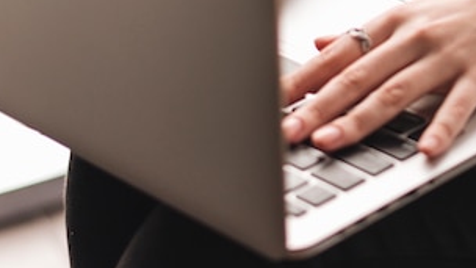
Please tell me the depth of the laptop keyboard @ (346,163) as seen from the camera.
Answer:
Roughly 125.0 cm from the viewpoint.
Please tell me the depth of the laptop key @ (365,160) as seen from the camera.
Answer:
Roughly 125.4 cm from the viewpoint.
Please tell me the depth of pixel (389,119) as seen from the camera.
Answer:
Roughly 128.4 cm from the viewpoint.
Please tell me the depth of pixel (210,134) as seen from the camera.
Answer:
Roughly 116.4 cm from the viewpoint.
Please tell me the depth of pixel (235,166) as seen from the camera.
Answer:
Roughly 115.8 cm from the viewpoint.
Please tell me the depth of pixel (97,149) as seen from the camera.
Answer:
Roughly 124.0 cm from the viewpoint.
